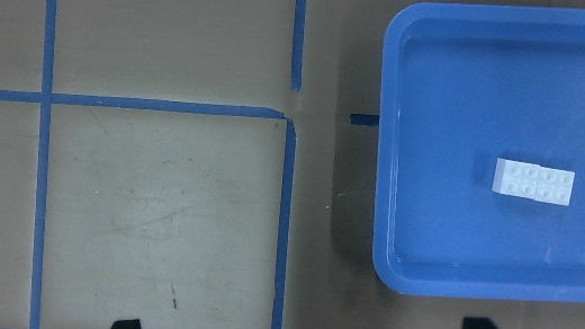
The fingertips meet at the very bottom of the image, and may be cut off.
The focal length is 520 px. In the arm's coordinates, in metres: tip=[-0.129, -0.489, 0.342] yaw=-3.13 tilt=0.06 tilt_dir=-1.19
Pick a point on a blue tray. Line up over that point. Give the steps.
Blue tray: pixel (487, 83)
Where the gripper would land: (285, 178)
Gap right in the picture ≈ 0.194 m
Gap up in the picture ≈ 0.089 m
Picture right, in the arm's axes = (cos(yaw), sin(yaw)) = (cos(-3.13), sin(-3.13)) = (-1.000, -0.012)
Picture up, in the arm's axes = (-sin(yaw), cos(yaw)) = (0.012, -1.000)
Move = gap right × picture right + gap up × picture up = 0.194 × (-1.000, -0.012) + 0.089 × (0.012, -1.000) = (-0.193, -0.091) m
Goal = tip + move = (-0.129, -0.489) + (-0.193, -0.091) = (-0.322, -0.580) m
Length of the move = √((-0.193)² + (-0.091)²) = 0.213 m
Already lined up (within 0.02 m)? 0.213 ≥ 0.02, so no
